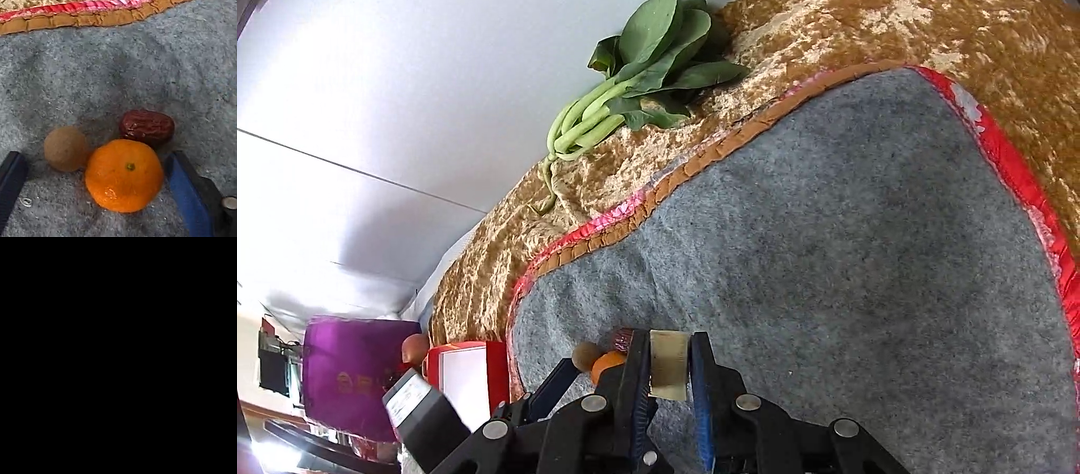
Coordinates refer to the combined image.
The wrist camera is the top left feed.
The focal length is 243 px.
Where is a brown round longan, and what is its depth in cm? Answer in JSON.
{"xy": [66, 149], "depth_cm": 10.6}
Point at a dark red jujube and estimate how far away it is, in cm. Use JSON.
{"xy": [147, 126], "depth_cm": 11.4}
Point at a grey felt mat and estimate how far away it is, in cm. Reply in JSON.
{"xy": [225, 76], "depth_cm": 12.9}
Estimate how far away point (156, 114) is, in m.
0.118
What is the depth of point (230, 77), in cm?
12.8
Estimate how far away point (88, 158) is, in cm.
10.9
